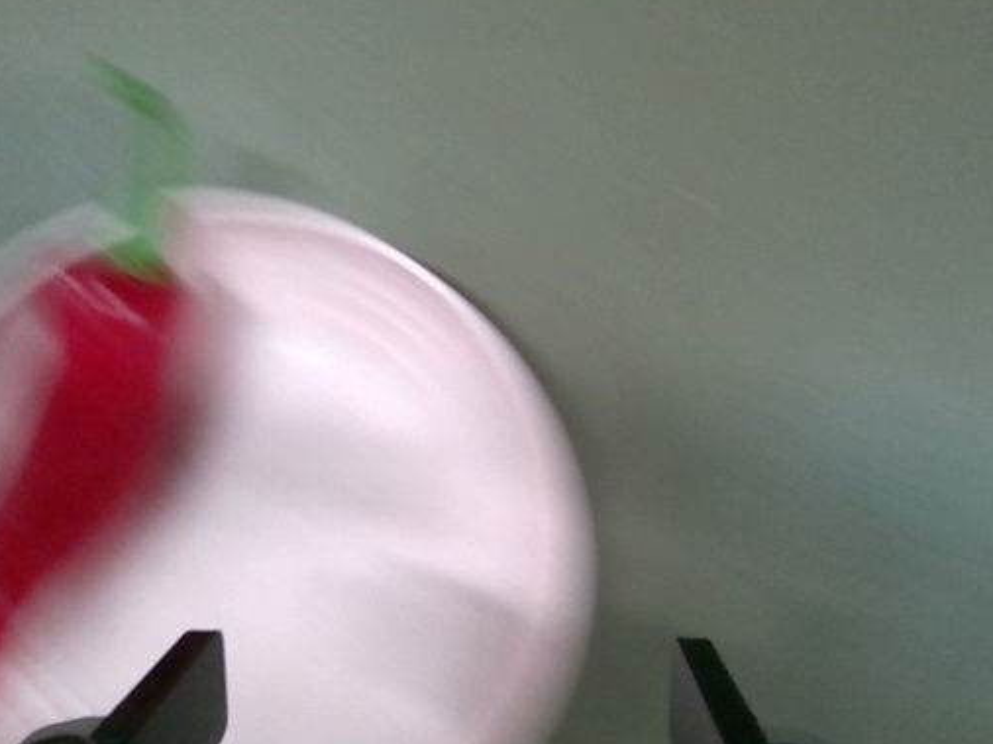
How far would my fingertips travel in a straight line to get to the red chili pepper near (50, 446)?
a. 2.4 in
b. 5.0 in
b.
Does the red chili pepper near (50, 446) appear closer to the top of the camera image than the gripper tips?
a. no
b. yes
b.
